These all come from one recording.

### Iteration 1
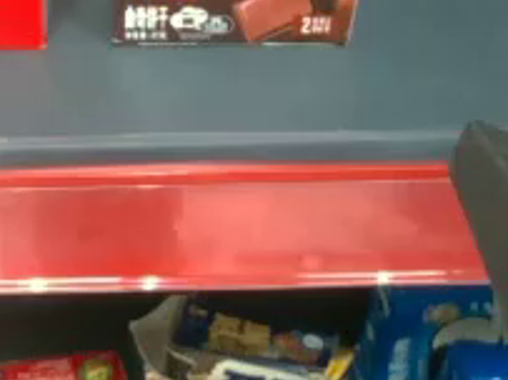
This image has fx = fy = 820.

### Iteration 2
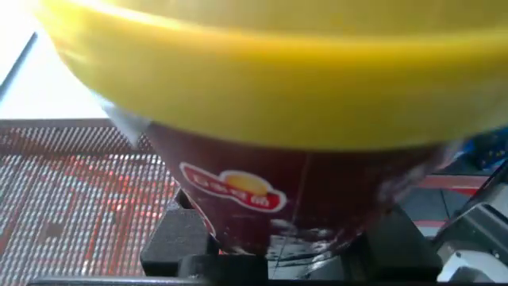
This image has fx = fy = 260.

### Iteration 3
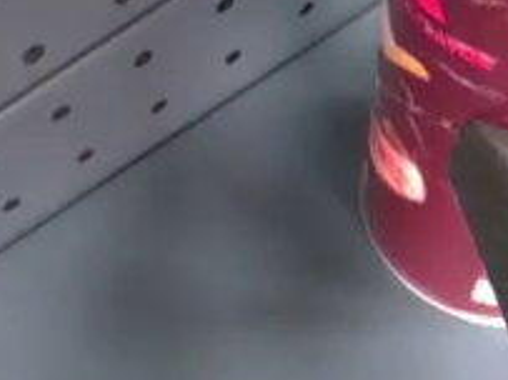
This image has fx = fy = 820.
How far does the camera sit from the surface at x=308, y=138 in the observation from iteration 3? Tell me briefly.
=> That's 24.3cm.
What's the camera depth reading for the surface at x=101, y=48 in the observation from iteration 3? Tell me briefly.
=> 20.1cm, roughly.
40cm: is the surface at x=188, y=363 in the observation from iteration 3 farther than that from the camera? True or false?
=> False
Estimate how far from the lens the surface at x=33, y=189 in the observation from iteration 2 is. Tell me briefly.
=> 45.9cm or so.
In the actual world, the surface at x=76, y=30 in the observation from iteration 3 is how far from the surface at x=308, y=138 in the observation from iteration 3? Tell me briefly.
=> approx 7.9cm
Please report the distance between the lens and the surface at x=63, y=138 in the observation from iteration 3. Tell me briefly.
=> Roughly 21.8cm from the viewpoint.
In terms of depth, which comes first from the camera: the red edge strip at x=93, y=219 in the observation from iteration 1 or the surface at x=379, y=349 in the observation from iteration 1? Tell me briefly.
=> The red edge strip at x=93, y=219 in the observation from iteration 1, I think.
